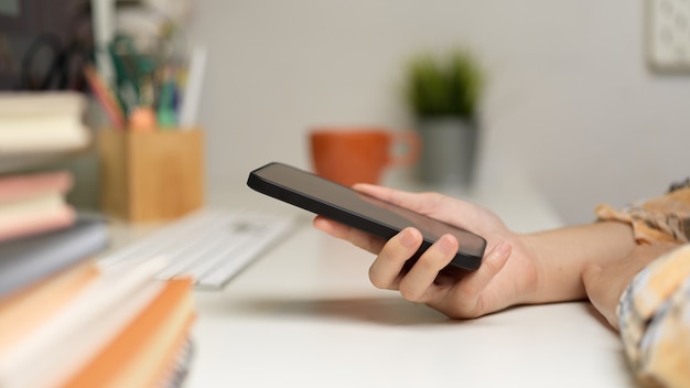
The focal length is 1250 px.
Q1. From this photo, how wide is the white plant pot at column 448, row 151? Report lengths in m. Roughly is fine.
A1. Looks like 0.07 m.

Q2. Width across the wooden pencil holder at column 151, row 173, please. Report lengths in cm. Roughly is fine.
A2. roughly 8 cm

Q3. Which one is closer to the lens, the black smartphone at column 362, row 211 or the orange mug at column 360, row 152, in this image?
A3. The black smartphone is the nearer one.

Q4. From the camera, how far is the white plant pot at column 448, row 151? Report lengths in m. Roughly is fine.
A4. 1.32 m, roughly.

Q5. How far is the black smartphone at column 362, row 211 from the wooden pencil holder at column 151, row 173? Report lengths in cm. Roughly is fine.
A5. Somewhere around 41 cm.

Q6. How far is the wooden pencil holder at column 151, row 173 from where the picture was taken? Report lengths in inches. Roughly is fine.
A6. Maybe 45 in.

